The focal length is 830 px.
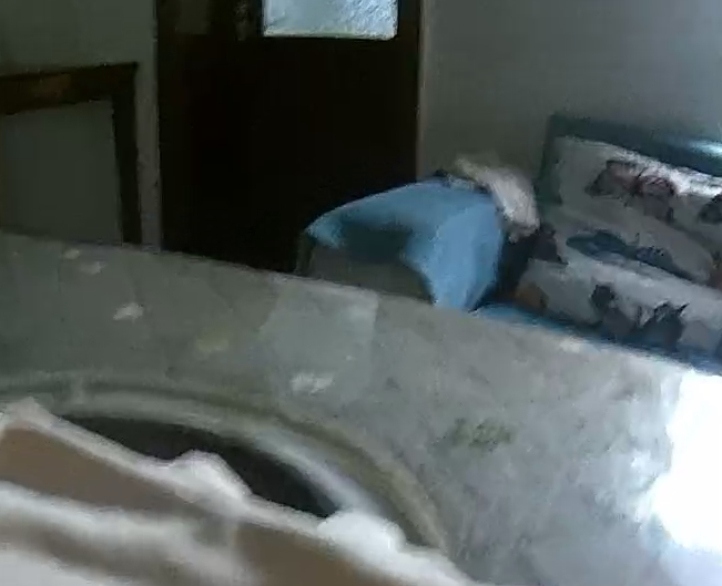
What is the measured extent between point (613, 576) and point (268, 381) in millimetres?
211

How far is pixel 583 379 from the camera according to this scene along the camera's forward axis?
1.502ft

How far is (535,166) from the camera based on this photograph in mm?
2039

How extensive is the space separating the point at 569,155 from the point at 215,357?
1.501 meters

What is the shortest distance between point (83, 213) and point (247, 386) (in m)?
2.465

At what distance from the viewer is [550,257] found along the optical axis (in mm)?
1650

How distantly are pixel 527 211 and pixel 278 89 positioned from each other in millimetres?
1115

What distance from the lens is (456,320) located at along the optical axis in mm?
538

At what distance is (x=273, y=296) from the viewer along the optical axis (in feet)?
1.855

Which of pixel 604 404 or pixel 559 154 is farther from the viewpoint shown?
pixel 559 154

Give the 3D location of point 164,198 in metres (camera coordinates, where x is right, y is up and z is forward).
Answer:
(-0.619, 0.318, 2.593)

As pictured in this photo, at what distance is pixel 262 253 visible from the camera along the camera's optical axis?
264.7cm

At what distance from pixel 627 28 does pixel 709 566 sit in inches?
72.02

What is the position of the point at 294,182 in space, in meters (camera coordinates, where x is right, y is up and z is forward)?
(-0.200, 0.351, 2.561)

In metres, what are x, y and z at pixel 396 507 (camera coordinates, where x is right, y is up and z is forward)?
(0.015, -0.085, 0.318)

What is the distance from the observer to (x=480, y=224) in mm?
1564

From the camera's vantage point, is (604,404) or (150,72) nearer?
(604,404)

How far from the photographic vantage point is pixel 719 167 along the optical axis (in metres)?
1.719

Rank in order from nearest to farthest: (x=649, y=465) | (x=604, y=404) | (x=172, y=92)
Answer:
(x=649, y=465) → (x=604, y=404) → (x=172, y=92)

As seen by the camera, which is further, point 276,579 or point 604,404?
point 604,404

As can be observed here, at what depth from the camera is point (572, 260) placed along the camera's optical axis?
162.5cm

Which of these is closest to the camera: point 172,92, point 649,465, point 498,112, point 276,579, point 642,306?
point 276,579

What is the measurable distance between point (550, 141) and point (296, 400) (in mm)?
1626
